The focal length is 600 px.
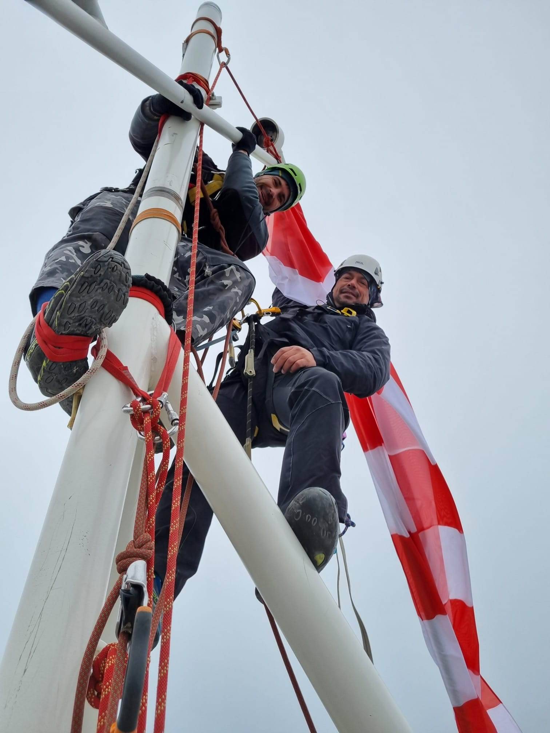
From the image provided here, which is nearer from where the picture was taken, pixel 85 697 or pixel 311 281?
pixel 85 697

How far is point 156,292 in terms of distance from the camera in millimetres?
1736

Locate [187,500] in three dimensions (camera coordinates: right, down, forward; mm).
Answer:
(-297, 453, 2035)

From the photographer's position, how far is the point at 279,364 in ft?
8.19

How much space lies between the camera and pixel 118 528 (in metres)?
1.30

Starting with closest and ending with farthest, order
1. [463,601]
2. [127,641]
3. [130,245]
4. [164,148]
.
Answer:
[127,641]
[130,245]
[164,148]
[463,601]

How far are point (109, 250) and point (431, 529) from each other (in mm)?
2817

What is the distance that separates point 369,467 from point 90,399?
301cm

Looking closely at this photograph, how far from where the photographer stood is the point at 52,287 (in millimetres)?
1835

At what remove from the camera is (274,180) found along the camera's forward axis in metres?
3.32

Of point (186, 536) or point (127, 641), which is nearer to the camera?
point (127, 641)

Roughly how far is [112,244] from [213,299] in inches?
22.8

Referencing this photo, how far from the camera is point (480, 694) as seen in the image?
10.1ft

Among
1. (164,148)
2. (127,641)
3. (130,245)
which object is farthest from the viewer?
(164,148)

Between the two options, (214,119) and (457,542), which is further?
(457,542)

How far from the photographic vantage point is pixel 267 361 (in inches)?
115

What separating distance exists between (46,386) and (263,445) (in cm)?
158

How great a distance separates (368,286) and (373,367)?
4.76ft

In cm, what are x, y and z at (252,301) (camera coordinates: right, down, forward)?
(-12, -34, 312)

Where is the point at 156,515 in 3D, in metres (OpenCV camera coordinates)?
(-0.47, 0.59, 2.40)

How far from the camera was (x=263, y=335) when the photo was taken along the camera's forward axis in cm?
305

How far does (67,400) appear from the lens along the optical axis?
5.78 ft

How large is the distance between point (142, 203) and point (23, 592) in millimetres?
1439
